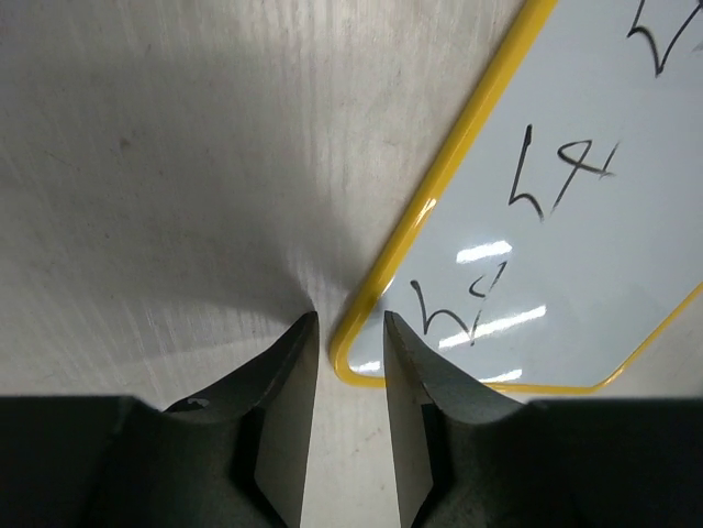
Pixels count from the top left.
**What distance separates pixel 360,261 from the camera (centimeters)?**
14.0cm

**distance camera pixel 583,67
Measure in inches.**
5.0in

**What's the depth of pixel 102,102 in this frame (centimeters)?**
8.9cm

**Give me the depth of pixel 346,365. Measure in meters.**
0.168m

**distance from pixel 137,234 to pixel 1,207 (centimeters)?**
2.8cm

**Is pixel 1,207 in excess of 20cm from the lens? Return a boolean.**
False

